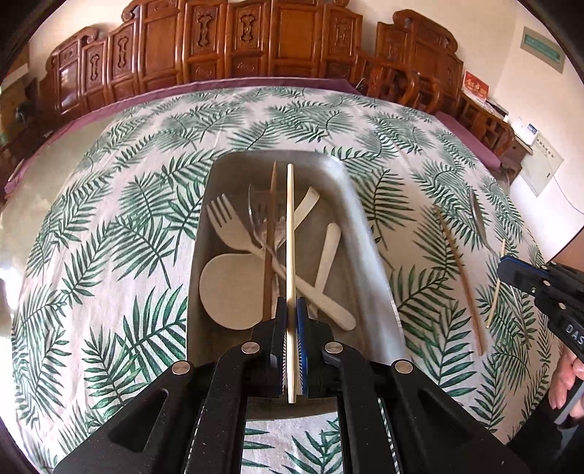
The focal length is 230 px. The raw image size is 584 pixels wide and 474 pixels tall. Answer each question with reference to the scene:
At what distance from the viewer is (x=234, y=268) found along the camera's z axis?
0.519 ft

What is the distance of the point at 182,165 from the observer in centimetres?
26.2

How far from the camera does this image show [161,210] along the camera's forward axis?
217mm

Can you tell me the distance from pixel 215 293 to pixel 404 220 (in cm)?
22.3

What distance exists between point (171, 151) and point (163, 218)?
142 millimetres

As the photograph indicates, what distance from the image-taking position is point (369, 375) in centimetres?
6.4

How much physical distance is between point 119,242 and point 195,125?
25.4 cm

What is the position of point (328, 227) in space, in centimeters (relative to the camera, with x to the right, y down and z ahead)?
(3.5, -2.0, 21.2)

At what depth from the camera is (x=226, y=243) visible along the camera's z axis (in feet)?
0.572

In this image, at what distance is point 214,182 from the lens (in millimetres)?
178

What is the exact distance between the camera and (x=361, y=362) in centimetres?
7.1

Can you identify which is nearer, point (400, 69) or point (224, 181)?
point (224, 181)

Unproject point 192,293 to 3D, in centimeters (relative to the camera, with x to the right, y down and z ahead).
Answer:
(-5.8, 2.7, 12.1)

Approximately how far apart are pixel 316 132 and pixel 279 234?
0.241 metres

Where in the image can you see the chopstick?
(290,233)

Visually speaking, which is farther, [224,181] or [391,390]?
[224,181]

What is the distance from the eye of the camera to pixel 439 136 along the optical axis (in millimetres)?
446

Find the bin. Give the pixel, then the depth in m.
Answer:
[365, 233], 0.161 m

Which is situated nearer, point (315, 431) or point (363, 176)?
point (315, 431)
